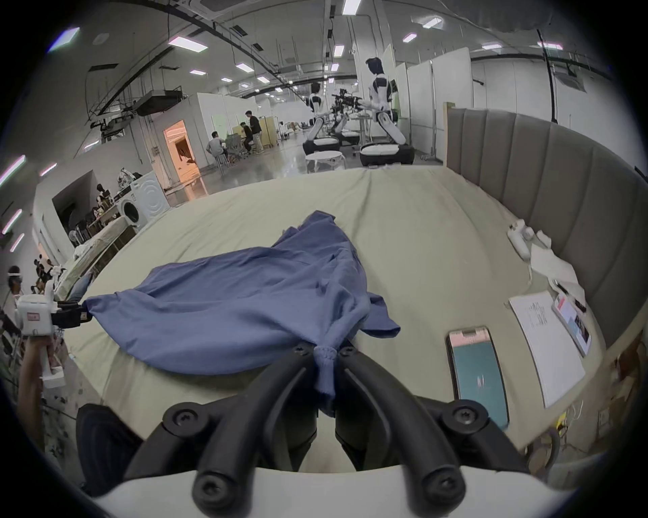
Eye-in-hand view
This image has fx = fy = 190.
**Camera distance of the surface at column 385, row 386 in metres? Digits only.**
0.063

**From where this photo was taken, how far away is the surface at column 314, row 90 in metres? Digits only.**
2.754

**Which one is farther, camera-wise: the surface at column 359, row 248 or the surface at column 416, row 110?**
surface at column 416, row 110

